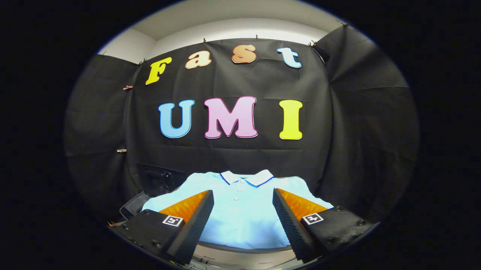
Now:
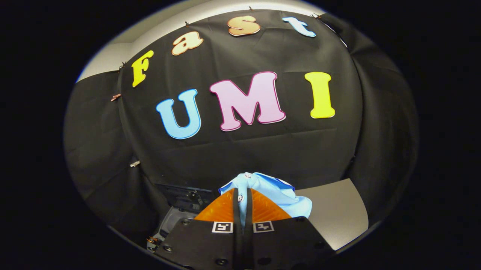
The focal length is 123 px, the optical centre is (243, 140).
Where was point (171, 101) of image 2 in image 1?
[172, 105]
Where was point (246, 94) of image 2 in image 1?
[230, 112]
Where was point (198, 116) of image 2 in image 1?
[189, 122]
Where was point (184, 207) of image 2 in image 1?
[154, 192]
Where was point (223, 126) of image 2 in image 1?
[206, 134]
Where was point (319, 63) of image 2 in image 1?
[295, 92]
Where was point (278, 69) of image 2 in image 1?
[259, 95]
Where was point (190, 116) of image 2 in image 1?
[183, 121]
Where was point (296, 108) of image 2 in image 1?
[267, 129]
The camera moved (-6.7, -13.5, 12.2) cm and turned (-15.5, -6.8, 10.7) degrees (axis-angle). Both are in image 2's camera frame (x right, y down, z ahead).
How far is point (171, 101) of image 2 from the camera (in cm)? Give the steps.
In image 1: (172, 105)
Lens distortion: too large to triangulate
Estimated depth ≈ 61.2 cm
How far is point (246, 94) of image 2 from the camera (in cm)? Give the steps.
In image 1: (230, 112)
Lens distortion: too large to triangulate
Estimated depth ≈ 57.0 cm
